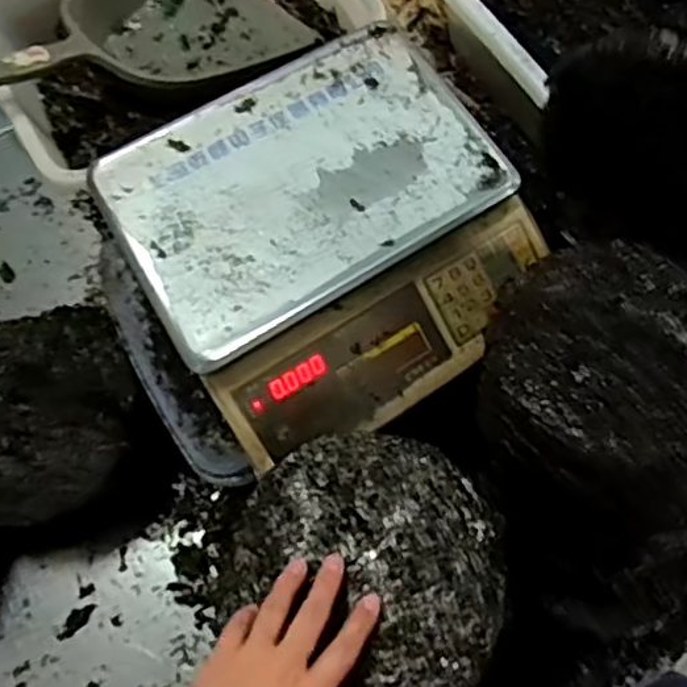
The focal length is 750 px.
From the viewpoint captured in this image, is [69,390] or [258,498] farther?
[69,390]

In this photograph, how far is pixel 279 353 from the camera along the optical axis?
65.7cm

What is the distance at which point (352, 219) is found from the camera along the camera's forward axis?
65.4 centimetres

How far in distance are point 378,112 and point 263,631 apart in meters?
0.45

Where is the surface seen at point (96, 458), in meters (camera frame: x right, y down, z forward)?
(-0.239, 0.110, 0.798)

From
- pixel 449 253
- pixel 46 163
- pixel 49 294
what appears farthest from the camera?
pixel 49 294

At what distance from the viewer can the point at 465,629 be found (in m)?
0.53

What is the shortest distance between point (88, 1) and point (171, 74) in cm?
12.5

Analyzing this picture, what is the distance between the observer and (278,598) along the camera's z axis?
53.5 centimetres

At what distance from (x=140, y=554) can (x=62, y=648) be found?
4.34 inches

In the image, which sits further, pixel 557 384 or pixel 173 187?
pixel 173 187

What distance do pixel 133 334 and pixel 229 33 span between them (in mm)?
381

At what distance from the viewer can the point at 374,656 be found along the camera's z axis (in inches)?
21.11

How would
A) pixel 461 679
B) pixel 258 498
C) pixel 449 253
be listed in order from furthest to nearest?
pixel 449 253, pixel 258 498, pixel 461 679

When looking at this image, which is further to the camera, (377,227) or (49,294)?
(49,294)

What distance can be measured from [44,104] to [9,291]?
0.784ft

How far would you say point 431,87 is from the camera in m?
0.69

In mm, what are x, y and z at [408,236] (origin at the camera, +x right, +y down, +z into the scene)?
(57, -93, 644)

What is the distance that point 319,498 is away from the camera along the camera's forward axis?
23.11 inches

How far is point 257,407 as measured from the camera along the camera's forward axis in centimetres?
66.4

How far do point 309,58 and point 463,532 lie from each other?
1.525 feet

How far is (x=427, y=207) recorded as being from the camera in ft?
2.12

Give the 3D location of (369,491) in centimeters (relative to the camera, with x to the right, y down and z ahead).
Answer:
(2.1, 11.0, 58.3)
